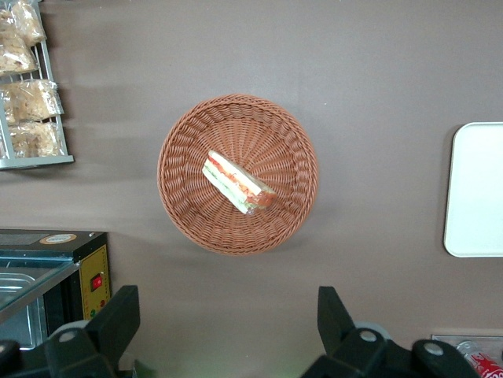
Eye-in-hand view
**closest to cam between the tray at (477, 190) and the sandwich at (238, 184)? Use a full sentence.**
The tray at (477, 190) and the sandwich at (238, 184) differ in depth, and the closer of them is the sandwich.

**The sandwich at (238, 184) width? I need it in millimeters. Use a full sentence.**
For the sandwich at (238, 184), the width is 55 millimeters.

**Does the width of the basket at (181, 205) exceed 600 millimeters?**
no

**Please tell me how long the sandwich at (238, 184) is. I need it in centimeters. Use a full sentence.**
Physically, the sandwich at (238, 184) is about 14.3 centimeters in length.

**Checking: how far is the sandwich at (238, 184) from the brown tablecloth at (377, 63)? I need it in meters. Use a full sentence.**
In the real scene, the sandwich at (238, 184) and the brown tablecloth at (377, 63) are separated by 0.345 meters, point to point.

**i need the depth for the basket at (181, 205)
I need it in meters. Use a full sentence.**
Seen from the camera, the basket at (181, 205) lies at a depth of 0.595 meters.

